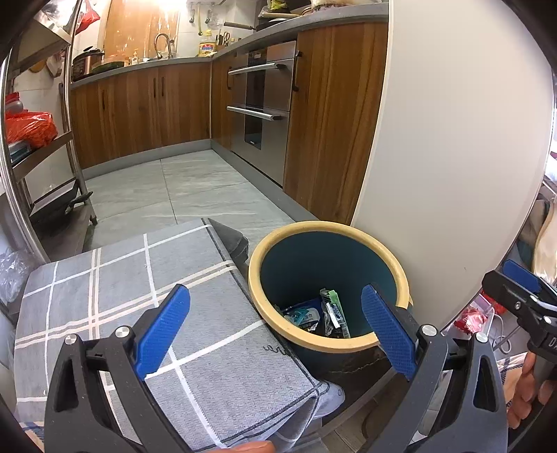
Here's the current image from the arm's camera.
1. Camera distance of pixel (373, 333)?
0.226 m.
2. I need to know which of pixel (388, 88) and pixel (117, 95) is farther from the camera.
Pixel (117, 95).
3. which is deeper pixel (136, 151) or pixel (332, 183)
Pixel (136, 151).
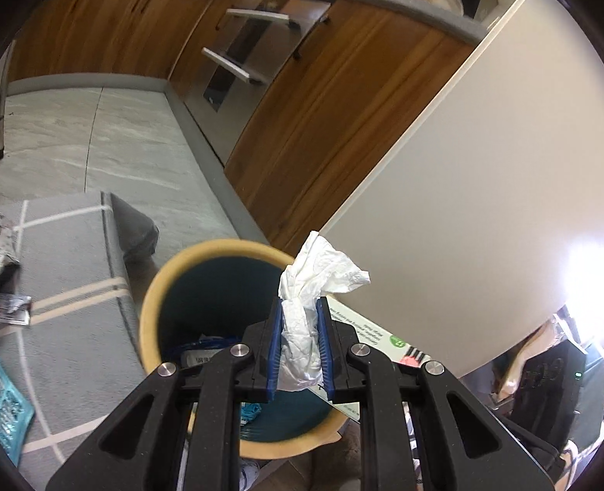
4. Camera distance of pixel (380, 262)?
0.309 m.
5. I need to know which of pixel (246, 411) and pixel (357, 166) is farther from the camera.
Pixel (357, 166).
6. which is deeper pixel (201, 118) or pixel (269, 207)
Pixel (201, 118).
